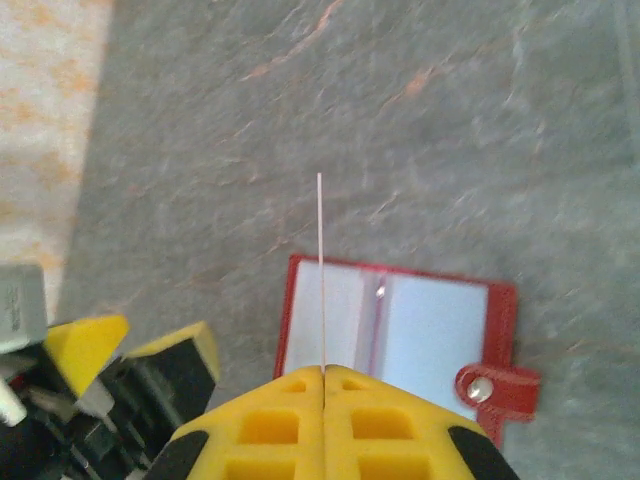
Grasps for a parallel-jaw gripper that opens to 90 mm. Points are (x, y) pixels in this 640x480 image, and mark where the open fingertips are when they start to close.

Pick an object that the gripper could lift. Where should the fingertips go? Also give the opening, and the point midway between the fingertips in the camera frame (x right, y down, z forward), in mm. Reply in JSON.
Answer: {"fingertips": [[494, 427], [511, 342]], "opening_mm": 44, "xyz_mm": [90, 74, 195]}

